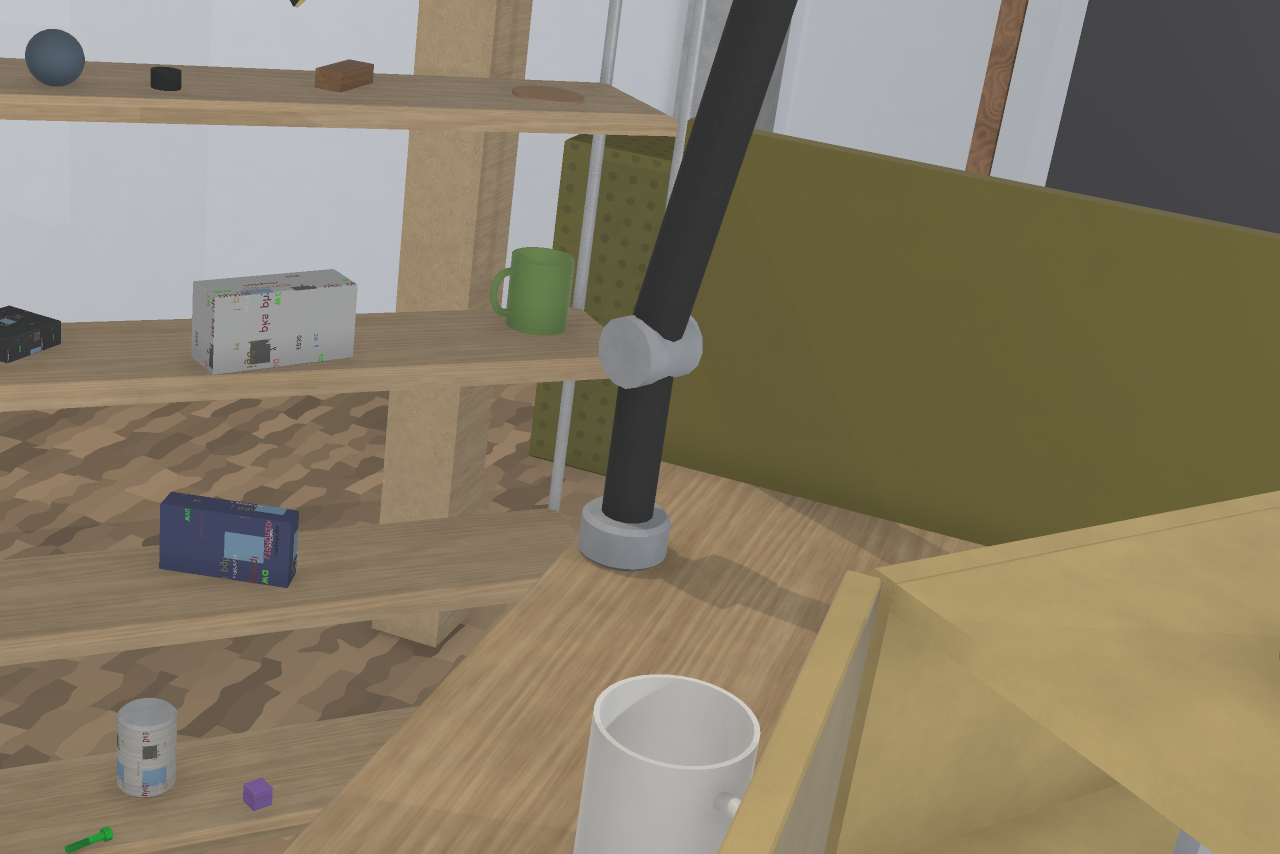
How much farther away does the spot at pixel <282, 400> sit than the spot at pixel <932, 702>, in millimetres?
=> 2711 mm
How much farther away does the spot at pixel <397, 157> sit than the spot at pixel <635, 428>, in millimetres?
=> 2263 mm
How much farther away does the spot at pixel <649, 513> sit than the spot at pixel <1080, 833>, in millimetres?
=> 492 mm
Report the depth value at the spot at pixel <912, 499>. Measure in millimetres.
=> 1311 mm
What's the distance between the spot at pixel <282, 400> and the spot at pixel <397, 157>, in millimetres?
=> 583 mm
